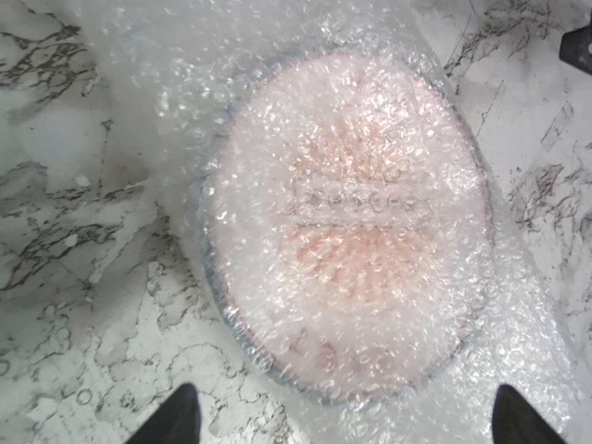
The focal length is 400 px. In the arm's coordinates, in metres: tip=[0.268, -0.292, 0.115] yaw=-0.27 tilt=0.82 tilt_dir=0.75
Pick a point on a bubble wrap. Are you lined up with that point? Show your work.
Bubble wrap: at (288, 119)
Going straight down, the gripper lands at: (227, 336)
Error right in the image ≈ 0.020 m
Error up in the image ≈ 0.095 m
Image right, in the arm's axes = (cos(yaw), sin(yaw)) = (cos(-0.27), sin(-0.27)) = (0.964, -0.267)
Image up, in the arm's axes = (-sin(yaw), cos(yaw)) = (0.267, 0.964)
Move = error right × image right + error up × image up = 0.020 × (0.964, -0.267) + 0.095 × (0.267, 0.964) = (0.045, 0.086) m
Target = tip + move = (0.268, -0.292) + (0.045, 0.086) = (0.313, -0.206) m
Length of the move = √(0.045² + 0.086²) = 0.097 m
Lined up (within 0.02 m)? 0.097 ≥ 0.02, so no
